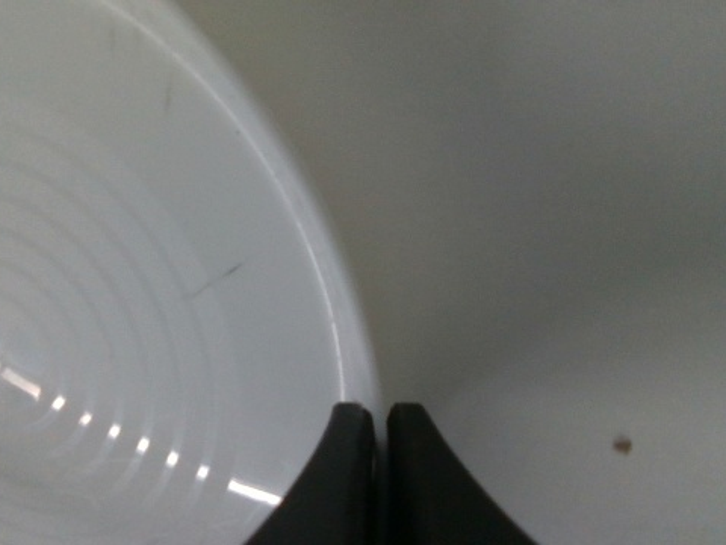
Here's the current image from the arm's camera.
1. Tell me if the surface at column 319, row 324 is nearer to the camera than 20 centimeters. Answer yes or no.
Yes.
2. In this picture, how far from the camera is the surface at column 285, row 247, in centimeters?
~11.9 centimeters.
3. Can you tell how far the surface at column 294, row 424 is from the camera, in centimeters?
~12.9 centimeters.
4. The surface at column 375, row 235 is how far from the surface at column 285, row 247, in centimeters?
~1.8 centimeters.
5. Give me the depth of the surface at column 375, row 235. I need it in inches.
~5.0 inches.
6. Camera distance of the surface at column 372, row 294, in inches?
~5.0 inches.
